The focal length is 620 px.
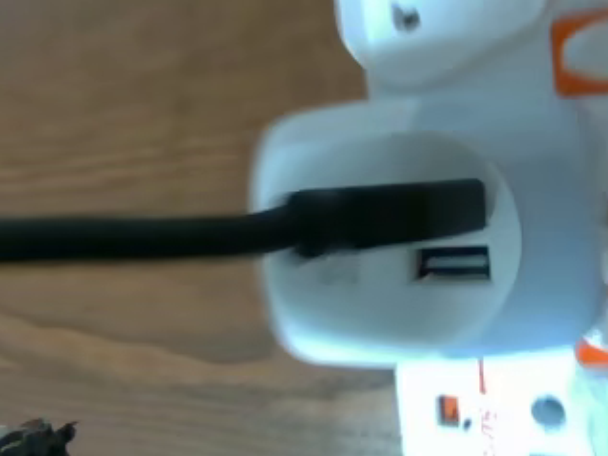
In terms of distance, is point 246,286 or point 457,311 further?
point 246,286

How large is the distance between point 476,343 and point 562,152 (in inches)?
1.29

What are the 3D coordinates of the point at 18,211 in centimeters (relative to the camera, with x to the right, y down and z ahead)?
(-11.6, -0.7, 26.3)

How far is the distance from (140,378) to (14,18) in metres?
0.15

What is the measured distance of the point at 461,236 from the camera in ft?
0.32

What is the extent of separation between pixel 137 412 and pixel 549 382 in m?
0.16

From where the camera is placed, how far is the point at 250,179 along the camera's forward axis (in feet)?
0.63

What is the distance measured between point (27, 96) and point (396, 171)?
19.7cm

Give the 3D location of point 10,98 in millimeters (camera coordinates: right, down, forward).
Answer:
(-116, -52, 257)

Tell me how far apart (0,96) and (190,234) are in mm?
235

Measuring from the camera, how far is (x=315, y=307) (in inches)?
4.46

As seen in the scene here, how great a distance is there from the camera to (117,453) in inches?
9.69

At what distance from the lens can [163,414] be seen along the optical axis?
0.748 ft

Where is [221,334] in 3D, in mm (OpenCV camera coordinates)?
(-26, 35, 207)

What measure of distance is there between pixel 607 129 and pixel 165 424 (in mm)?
181

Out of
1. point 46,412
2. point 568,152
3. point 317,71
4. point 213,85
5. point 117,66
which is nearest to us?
point 568,152

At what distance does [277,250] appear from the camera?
67mm

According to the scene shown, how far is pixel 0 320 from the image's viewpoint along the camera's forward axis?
28.1 centimetres

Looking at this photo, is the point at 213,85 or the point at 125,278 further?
the point at 125,278

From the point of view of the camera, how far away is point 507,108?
99 millimetres

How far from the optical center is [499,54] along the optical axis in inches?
4.66

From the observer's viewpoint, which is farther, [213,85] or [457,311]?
[213,85]

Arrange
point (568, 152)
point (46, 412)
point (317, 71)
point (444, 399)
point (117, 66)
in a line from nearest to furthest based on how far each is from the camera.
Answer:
point (568, 152), point (444, 399), point (317, 71), point (117, 66), point (46, 412)
